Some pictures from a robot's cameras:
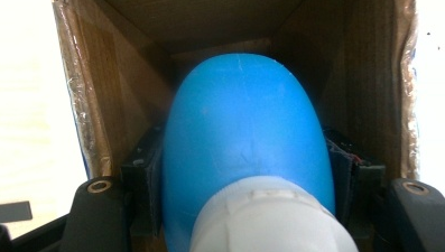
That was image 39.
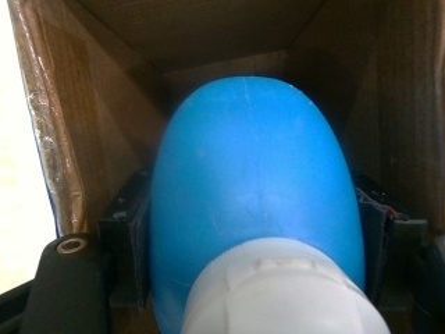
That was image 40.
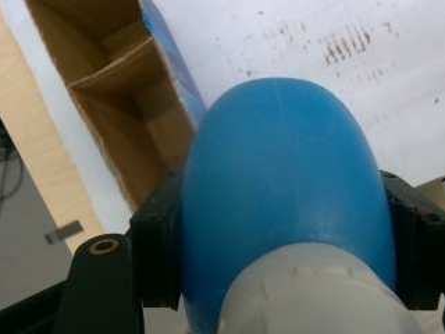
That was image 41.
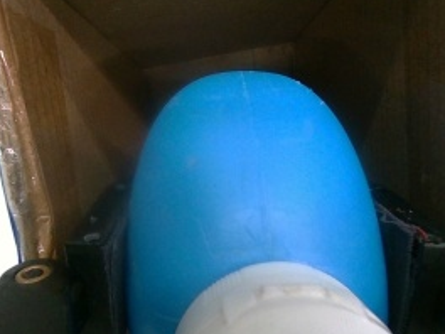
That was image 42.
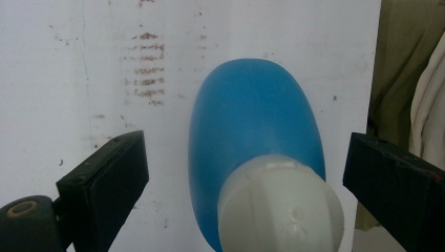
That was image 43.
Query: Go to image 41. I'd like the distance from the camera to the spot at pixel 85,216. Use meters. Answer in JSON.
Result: {"value_m": 0.521}
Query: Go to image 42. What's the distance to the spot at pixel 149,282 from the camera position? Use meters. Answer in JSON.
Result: {"value_m": 0.073}
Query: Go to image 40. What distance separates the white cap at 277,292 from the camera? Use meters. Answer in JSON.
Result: {"value_m": 0.048}
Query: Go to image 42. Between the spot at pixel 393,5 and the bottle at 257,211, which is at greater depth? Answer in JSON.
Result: {"value": "spot at pixel 393,5"}
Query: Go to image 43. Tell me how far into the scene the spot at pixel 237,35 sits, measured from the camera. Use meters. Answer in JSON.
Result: {"value_m": 0.230}
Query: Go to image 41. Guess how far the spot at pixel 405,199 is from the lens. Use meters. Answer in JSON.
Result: {"value_m": 0.079}
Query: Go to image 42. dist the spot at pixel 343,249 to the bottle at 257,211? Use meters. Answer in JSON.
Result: {"value_m": 0.019}
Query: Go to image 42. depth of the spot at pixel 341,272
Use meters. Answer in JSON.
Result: {"value_m": 0.071}
